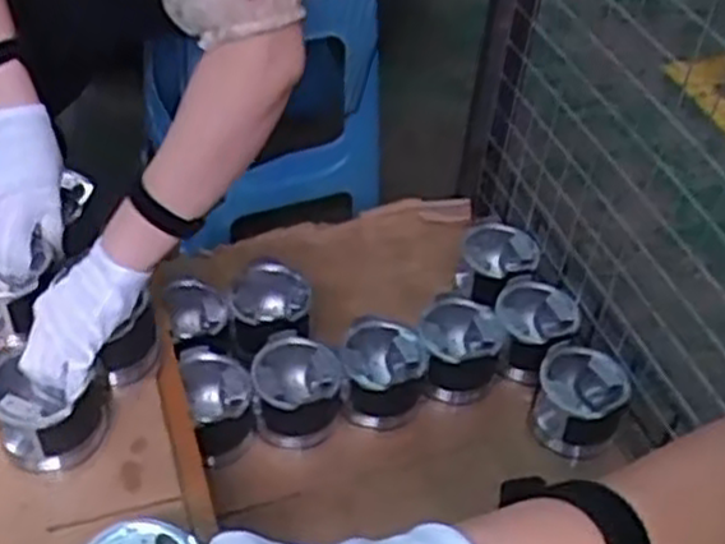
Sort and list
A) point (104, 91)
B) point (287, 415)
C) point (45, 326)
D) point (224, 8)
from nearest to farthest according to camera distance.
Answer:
point (224, 8), point (45, 326), point (287, 415), point (104, 91)

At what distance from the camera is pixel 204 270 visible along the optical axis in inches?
48.04

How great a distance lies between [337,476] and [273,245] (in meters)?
0.359

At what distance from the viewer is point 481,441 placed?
1043 millimetres

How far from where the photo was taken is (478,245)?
116.3 centimetres

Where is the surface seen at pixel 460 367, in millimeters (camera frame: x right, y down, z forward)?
(110, 107, 1042)

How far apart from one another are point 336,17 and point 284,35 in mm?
585

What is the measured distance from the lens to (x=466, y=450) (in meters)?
1.034

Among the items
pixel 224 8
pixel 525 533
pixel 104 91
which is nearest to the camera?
pixel 525 533

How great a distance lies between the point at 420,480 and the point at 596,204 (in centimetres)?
35.8

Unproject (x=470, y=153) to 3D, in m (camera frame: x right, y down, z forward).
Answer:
(0.147, -0.161, 1.268)

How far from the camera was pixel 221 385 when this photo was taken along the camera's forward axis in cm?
100.7

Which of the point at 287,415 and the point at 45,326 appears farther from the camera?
the point at 287,415

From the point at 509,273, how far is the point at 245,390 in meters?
0.368

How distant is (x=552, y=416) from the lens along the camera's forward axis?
1.019 m

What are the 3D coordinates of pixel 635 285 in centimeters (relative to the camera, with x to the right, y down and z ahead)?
(28.8, 1.4, 98.7)

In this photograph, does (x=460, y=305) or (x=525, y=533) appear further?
(x=460, y=305)

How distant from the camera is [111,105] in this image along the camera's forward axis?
5.669ft

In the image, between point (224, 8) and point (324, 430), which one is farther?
point (324, 430)

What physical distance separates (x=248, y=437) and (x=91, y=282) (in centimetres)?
28.3

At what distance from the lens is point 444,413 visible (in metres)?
1.054

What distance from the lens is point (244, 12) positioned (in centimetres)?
72.8

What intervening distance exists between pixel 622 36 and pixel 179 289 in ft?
1.945
